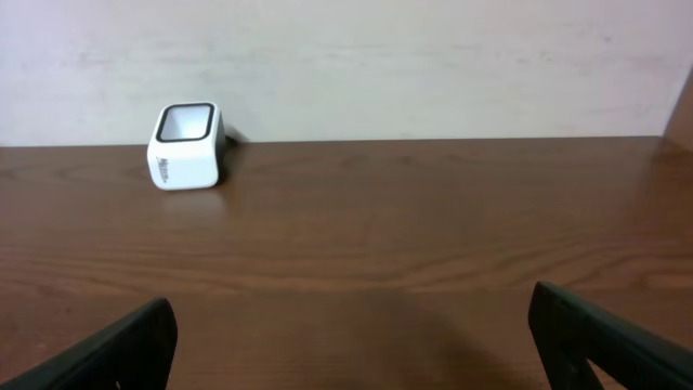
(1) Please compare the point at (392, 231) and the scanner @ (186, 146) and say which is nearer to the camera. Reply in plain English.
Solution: Of the point at (392, 231) and the scanner @ (186, 146), the one in front from the camera's view is the point at (392, 231).
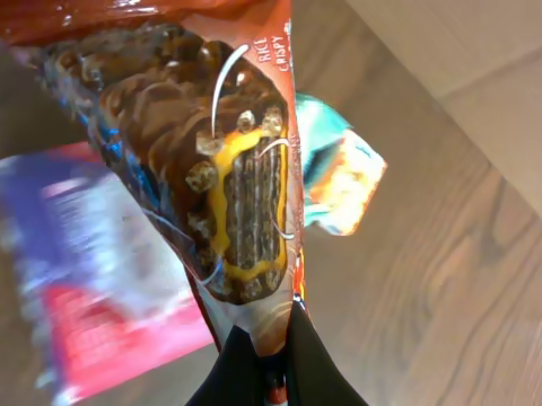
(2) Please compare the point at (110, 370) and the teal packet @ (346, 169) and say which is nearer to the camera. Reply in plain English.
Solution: Of the point at (110, 370) and the teal packet @ (346, 169), the one in front from the camera's view is the point at (110, 370).
